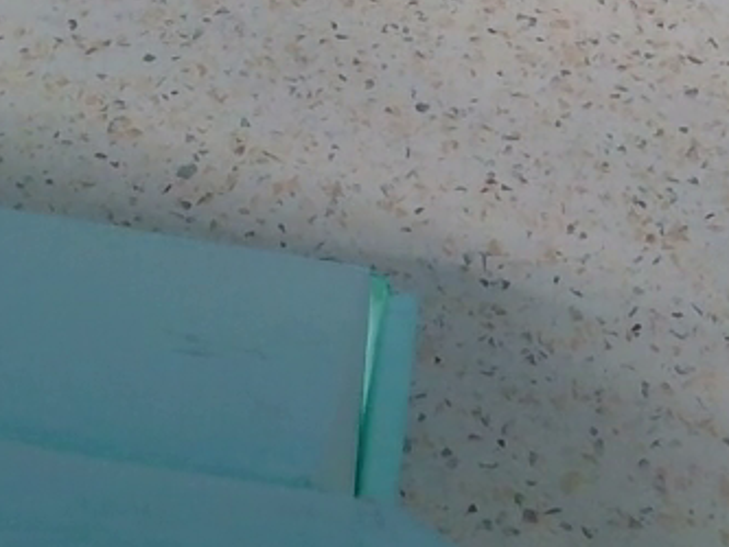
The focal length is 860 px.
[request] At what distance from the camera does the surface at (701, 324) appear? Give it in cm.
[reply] Somewhere near 19.8 cm.
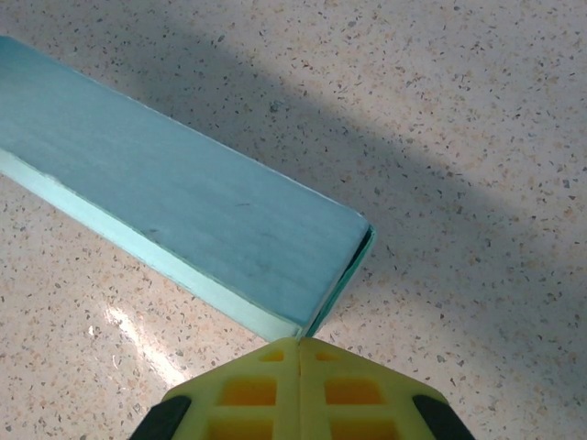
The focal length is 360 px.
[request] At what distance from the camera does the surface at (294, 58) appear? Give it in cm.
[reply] Somewhere near 22.5 cm.
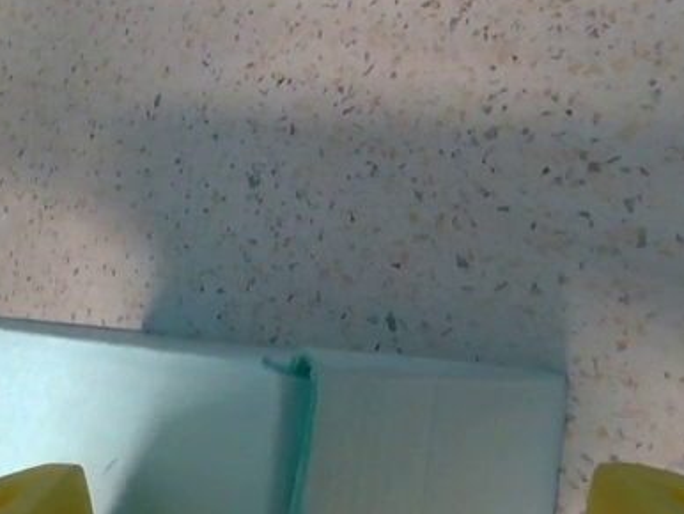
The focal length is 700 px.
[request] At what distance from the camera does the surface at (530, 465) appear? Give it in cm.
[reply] Somewhere near 14.7 cm.
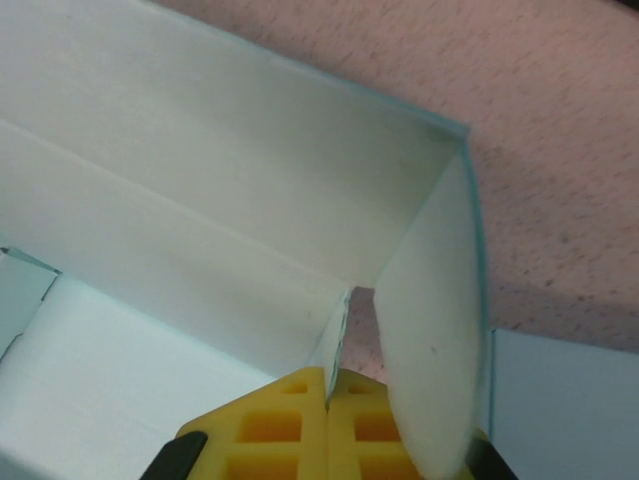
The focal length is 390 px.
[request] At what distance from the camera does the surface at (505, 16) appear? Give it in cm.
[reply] Somewhere near 30.2 cm.
